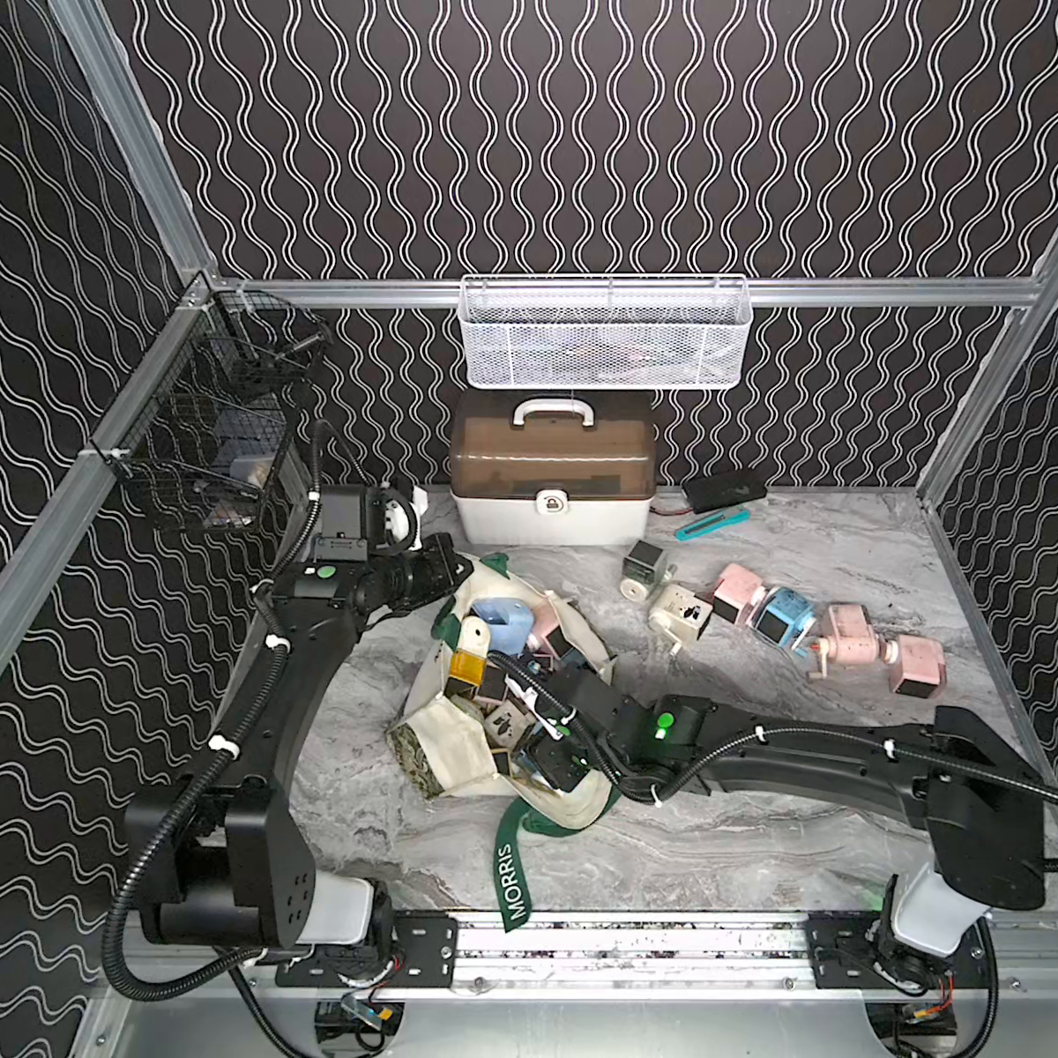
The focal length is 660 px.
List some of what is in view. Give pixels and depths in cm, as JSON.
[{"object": "green pencil sharpener", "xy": [644, 565], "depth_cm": 101.5}, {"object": "cream white pencil sharpener", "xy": [677, 614], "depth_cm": 100.3}, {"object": "white wire mesh basket", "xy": [651, 331], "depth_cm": 103.5}, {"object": "black wire basket", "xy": [201, 443], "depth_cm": 95.3}, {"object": "black battery pack", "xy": [715, 492], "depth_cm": 120.1}, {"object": "teal utility knife", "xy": [704, 525], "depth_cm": 117.0}]
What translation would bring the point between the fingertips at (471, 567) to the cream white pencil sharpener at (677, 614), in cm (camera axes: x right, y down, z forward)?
28.6, 7.3, 16.9
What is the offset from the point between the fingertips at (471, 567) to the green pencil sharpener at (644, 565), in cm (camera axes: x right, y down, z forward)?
23.6, -0.1, 18.1
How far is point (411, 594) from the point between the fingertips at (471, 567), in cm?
12.8
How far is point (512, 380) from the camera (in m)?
0.930
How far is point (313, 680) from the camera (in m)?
0.520
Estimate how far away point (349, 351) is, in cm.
105.3
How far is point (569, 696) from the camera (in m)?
0.598
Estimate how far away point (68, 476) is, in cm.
69.4
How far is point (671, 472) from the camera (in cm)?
125.0
